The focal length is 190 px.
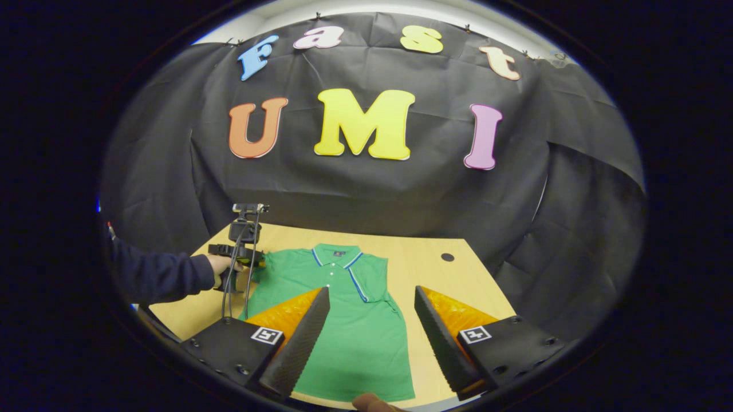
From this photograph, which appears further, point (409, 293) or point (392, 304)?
point (409, 293)

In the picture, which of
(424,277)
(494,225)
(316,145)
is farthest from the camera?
(494,225)

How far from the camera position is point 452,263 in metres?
0.59

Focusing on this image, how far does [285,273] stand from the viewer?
0.48 m

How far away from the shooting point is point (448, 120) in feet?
1.80

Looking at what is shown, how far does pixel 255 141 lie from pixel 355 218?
22.29 inches

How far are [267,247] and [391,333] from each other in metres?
0.53

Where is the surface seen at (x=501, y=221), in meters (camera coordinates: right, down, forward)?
(0.613, 0.050, 0.685)

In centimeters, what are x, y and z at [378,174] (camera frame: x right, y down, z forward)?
(3.8, -15.1, 65.2)

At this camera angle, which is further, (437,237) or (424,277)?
(437,237)

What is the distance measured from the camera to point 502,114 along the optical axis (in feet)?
1.60

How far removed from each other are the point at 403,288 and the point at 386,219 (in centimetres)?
33.5

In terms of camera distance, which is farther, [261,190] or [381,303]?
[261,190]

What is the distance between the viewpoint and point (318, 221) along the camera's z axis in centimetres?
75.2

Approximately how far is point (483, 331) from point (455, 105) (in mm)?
749

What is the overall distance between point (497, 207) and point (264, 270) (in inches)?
36.64

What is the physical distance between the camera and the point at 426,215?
0.72 metres

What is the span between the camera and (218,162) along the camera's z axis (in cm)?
61.8

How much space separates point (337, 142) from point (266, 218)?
49.3 centimetres

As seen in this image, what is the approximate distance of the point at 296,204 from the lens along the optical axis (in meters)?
0.72

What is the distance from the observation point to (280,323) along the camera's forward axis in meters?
0.08

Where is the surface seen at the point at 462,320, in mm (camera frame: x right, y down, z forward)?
(58, 75, 82)

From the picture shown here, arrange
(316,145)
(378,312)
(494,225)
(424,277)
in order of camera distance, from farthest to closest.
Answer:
(494,225), (316,145), (424,277), (378,312)
